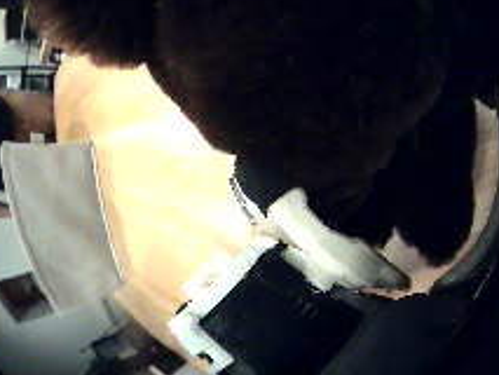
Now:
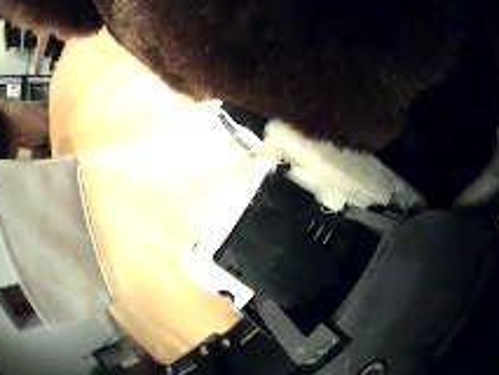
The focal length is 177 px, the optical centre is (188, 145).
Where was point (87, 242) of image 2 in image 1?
[100, 224]
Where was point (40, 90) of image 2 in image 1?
[41, 80]
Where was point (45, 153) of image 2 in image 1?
[51, 139]
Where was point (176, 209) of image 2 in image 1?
[204, 174]
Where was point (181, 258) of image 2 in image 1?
[205, 221]
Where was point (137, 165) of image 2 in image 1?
[164, 139]
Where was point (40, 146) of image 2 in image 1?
[46, 133]
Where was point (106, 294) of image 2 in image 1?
[115, 276]
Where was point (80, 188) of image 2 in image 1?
[95, 170]
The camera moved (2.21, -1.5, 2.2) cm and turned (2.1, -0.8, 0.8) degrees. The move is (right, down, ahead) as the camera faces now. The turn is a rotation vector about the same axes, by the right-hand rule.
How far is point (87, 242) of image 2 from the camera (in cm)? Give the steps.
Same point in image 1: (100, 224)
Lens distortion: too large to triangulate
Depth ~ 26.3 cm
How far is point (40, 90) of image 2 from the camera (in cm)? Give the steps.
Same point in image 1: (41, 80)
Lens distortion: too large to triangulate
Depth ~ 200.2 cm
